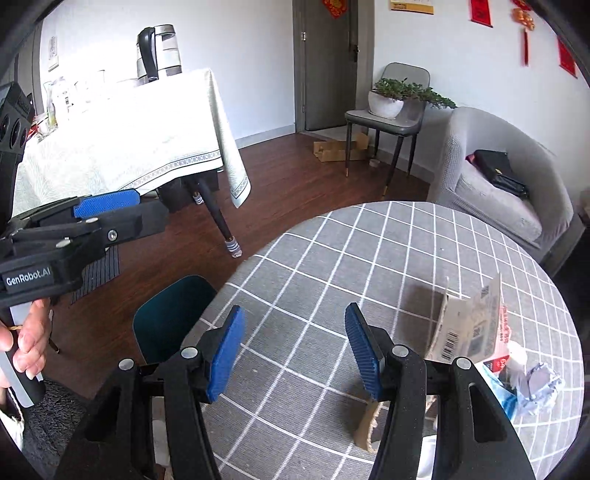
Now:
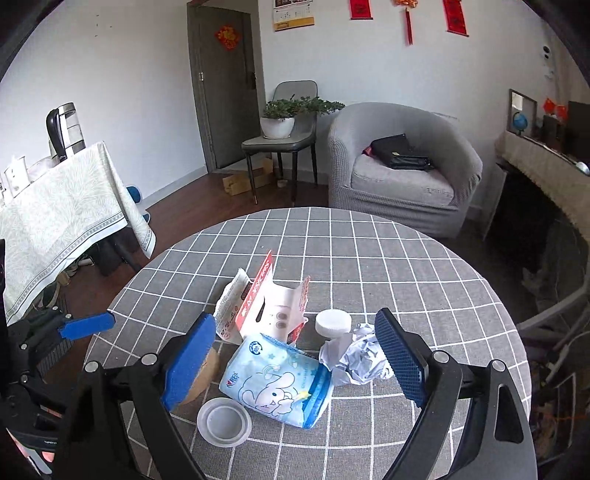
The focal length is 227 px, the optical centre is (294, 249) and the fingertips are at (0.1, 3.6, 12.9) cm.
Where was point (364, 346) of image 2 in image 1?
[552, 385]
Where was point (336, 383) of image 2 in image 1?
[525, 412]
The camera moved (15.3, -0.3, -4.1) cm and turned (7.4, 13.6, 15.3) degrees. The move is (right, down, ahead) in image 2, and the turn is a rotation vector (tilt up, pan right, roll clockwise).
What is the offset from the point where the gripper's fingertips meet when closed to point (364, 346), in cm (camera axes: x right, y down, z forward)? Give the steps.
Match in image 1: (552, 385)
Lens distortion: too large to triangulate
Depth: about 12.7 cm
Right of the camera: about 4.4 cm
Down from the camera: about 6.1 cm
Offset = (right, down, depth) - fingertips = (4.4, 6.1, 12.7) - (0.1, 3.6, 12.9) = (4.3, 2.5, -0.2) cm
Between the fingers? no
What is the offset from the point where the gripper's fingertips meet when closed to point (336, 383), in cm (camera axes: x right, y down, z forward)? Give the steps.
Match in image 1: (525, 412)
Lens distortion: too large to triangulate
Depth: about 12.9 cm
Right of the camera: about 2.8 cm
Down from the camera: about 8.8 cm
Offset = (right, down, depth) - fingertips = (2.8, 8.8, 12.9) - (0.1, 3.6, 12.9) = (2.7, 5.2, 0.0) cm
Between the fingers? no
